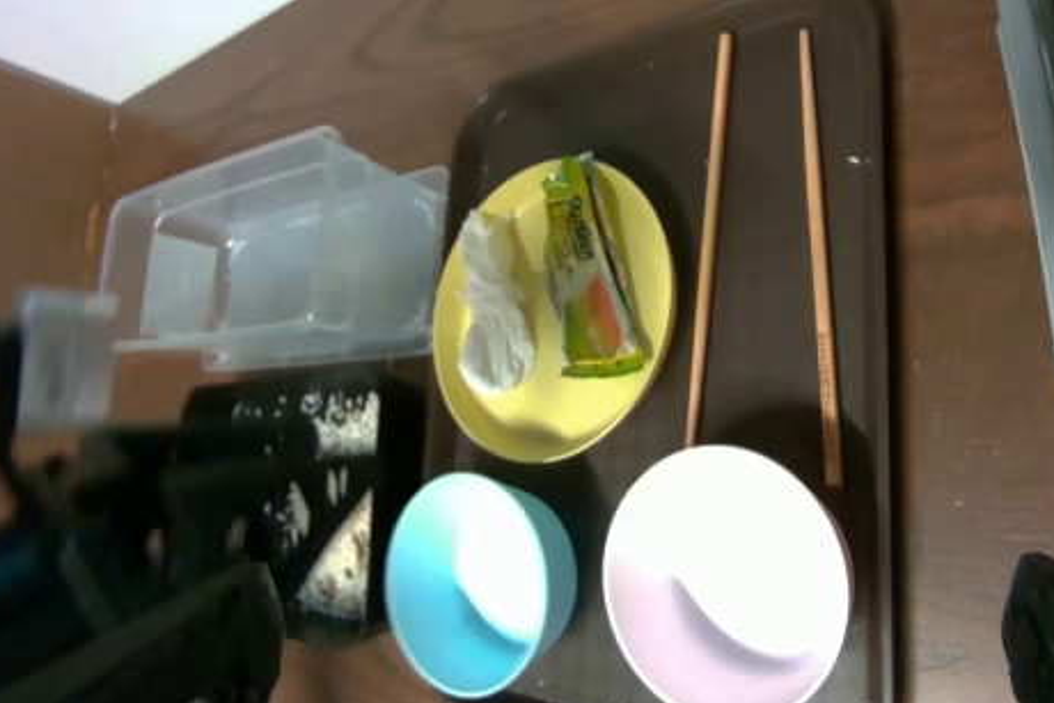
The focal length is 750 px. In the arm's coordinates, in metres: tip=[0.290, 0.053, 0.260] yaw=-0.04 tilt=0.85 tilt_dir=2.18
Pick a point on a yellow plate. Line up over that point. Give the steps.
Yellow plate: pixel (535, 424)
Going straight down, the gripper lands at: (989, 546)
Error right in the picture ≈ -0.248 m
Error up in the picture ≈ 0.065 m
Picture right, in the arm's axes = (cos(yaw), sin(yaw)) = (cos(-0.04), sin(-0.04)) = (0.999, -0.040)
Picture up, in the arm's axes = (-sin(yaw), cos(yaw)) = (0.040, 0.999)
Move = error right × picture right + error up × picture up = -0.248 × (0.999, -0.040) + 0.065 × (0.040, 0.999) = (-0.245, 0.075) m
Target = tip + move = (0.290, 0.053) + (-0.245, 0.075) = (0.045, 0.128) m
Distance to move = √((-0.245)² + 0.075²) = 0.256 m
Lined up before moving (within 0.02 m)? 0.256 ≥ 0.02, so no
